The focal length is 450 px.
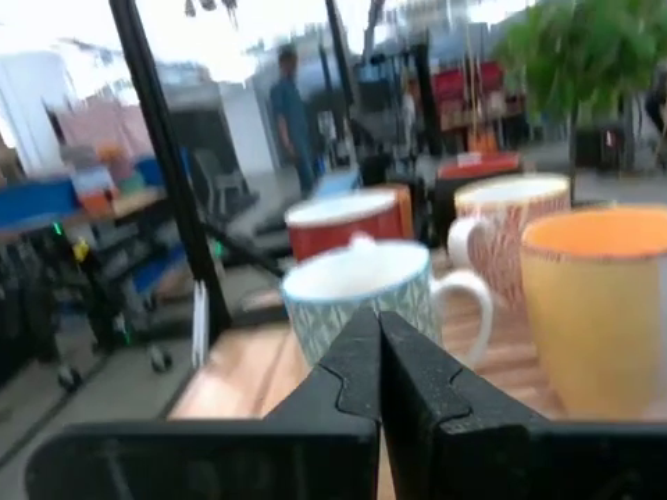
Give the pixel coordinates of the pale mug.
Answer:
(363, 300)

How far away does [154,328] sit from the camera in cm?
101.5

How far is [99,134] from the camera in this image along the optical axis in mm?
3586

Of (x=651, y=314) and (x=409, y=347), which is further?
(x=651, y=314)

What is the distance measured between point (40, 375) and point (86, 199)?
1.494 metres

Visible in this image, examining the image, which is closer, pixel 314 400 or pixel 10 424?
pixel 314 400

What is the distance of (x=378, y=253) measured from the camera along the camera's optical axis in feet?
0.913

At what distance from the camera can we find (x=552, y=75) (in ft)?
2.098

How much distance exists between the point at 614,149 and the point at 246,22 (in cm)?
390.2

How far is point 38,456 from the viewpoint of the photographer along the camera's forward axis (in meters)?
0.035

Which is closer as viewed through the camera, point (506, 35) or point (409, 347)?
point (409, 347)

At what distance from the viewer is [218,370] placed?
2.600 feet

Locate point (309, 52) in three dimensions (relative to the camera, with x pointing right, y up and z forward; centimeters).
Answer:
(-21.6, 177.3, 403.8)

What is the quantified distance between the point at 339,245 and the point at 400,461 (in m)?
0.257

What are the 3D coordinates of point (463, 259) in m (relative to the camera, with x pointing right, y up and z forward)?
(0.096, -0.007, 0.332)

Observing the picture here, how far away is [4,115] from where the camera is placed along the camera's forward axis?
351.9cm

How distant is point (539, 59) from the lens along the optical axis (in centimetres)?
63.6

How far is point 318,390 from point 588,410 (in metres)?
0.244

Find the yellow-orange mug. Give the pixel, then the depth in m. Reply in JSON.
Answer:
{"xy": [614, 306], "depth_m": 0.207}
